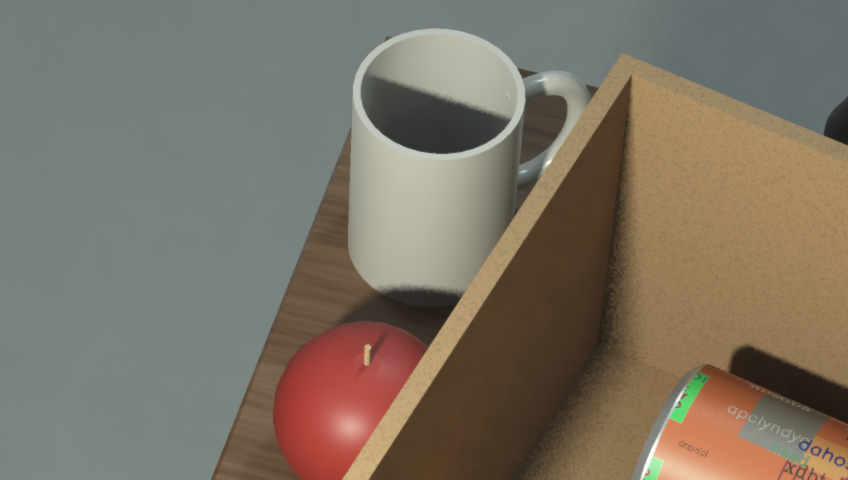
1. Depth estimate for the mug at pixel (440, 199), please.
141cm
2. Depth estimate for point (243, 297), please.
253cm
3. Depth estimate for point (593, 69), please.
268cm
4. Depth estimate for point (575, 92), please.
145cm
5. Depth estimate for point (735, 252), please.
137cm
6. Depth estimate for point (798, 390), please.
141cm
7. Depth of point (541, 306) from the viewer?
134cm
